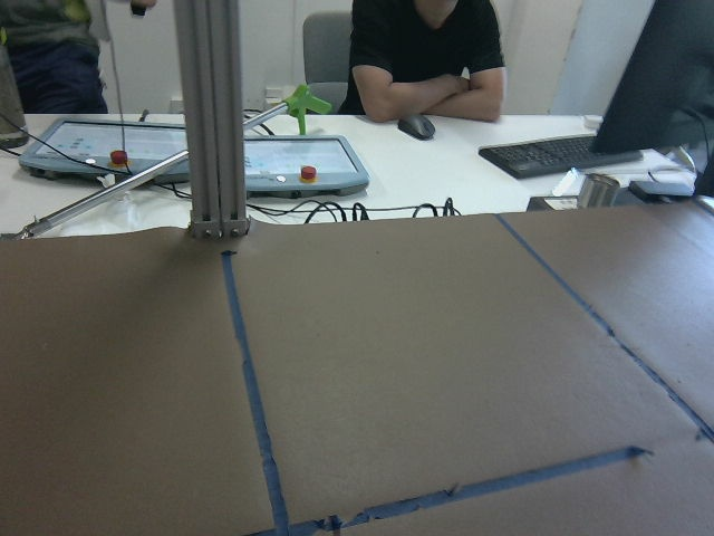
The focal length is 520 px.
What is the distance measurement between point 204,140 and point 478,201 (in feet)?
2.027

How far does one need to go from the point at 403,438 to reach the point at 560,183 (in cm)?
85.4

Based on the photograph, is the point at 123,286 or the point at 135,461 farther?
the point at 123,286

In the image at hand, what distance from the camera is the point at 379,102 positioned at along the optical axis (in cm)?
130.1

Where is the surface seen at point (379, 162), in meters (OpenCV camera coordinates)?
(0.048, -0.233, 1.116)

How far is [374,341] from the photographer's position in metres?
0.517

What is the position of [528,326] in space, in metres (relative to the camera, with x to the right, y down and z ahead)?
(0.186, 0.061, 0.566)

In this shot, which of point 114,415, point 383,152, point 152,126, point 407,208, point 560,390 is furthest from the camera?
point 383,152

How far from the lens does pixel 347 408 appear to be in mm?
445

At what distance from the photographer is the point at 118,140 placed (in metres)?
0.997

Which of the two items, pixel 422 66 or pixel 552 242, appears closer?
pixel 552 242

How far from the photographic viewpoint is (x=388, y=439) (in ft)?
1.393

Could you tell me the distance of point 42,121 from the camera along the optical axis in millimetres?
1049

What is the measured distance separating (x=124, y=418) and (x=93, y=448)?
0.102 feet

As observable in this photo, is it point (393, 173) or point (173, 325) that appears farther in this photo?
point (393, 173)

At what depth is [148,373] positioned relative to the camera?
44.8 cm

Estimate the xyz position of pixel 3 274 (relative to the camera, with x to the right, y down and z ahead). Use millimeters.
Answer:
(-361, 3, 528)

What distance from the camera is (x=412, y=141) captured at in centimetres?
124.2

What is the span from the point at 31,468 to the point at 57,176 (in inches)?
26.41

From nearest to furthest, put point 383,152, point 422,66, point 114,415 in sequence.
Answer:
1. point 114,415
2. point 383,152
3. point 422,66

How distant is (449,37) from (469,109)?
192mm

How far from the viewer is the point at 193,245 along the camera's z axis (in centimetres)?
60.8

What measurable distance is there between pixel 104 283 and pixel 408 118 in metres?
0.937
